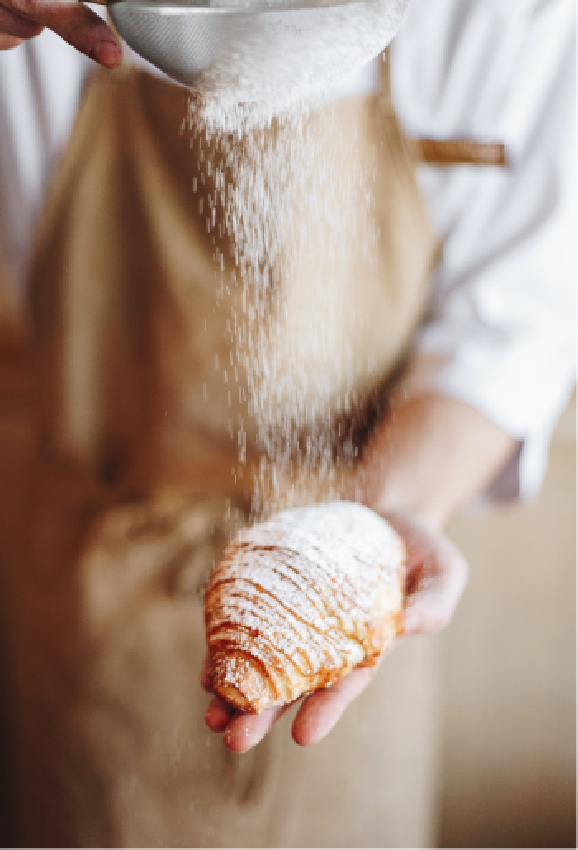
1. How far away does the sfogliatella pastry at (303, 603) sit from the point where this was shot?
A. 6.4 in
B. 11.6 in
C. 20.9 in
C
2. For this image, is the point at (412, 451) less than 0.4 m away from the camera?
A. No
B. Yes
A
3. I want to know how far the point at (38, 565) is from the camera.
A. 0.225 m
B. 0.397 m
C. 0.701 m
C
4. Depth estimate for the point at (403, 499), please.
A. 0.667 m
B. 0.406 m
A
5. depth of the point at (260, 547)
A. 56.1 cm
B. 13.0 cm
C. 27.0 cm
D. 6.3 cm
A
